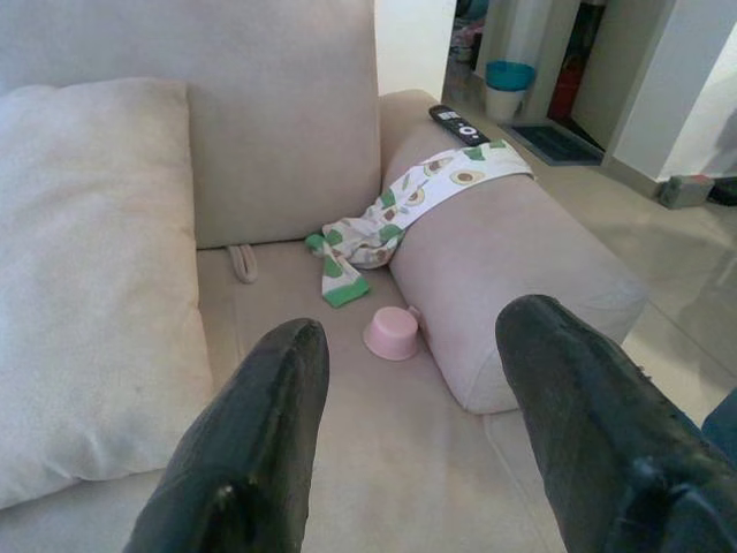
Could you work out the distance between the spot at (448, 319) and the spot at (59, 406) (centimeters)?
Estimated: 44.0 centimetres.
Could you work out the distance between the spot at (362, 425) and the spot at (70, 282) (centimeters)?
Estimated: 36.0 centimetres.
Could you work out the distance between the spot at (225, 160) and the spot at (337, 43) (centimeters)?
Estimated: 27.0 centimetres.
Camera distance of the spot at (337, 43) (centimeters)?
The spot at (337, 43) sits about 77.0 centimetres away.
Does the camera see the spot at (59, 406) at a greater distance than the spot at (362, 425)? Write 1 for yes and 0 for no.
0
